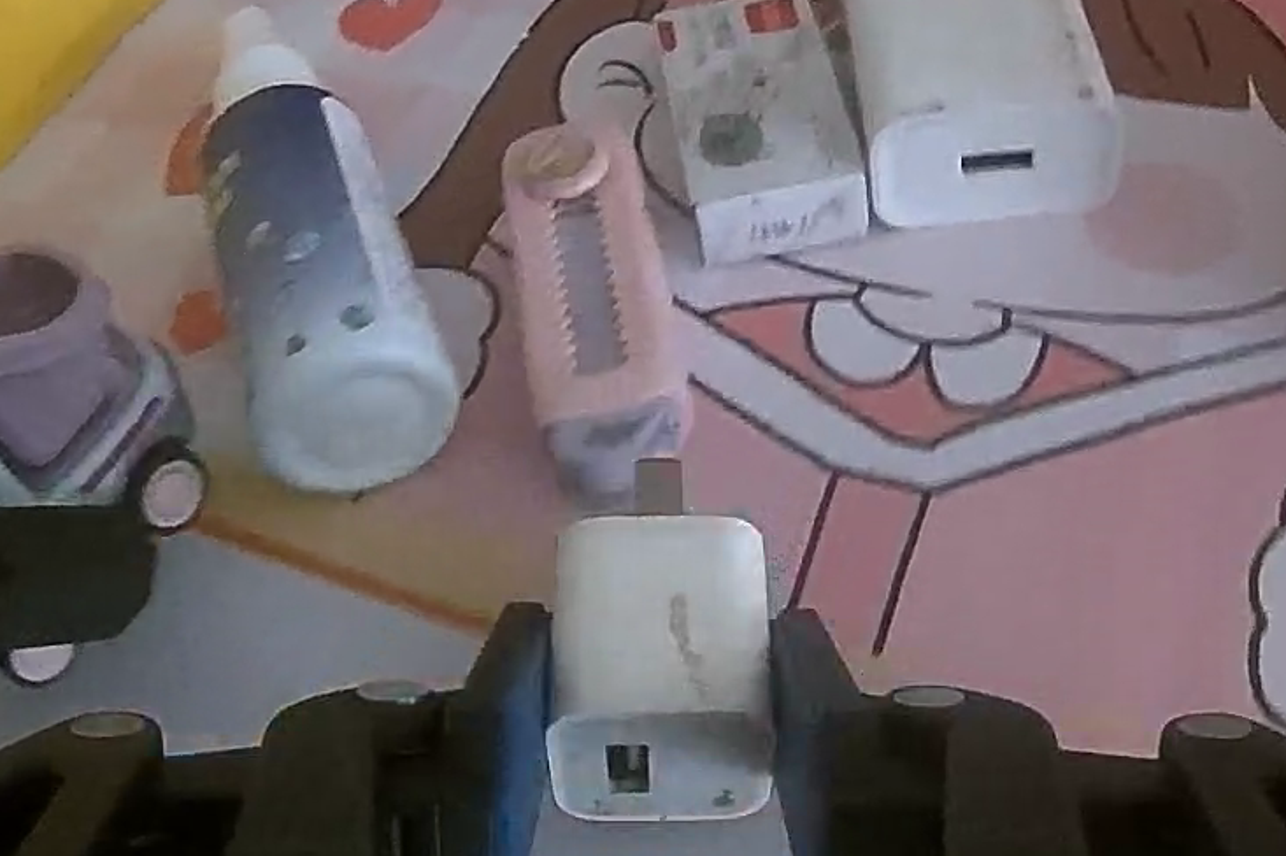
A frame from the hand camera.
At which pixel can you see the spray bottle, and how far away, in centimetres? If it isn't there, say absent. (328, 249), 20 centimetres
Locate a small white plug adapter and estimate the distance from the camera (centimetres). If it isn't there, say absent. (662, 653), 13 centimetres
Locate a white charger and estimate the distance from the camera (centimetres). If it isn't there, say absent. (974, 83), 21 centimetres
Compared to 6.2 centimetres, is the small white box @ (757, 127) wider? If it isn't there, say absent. no
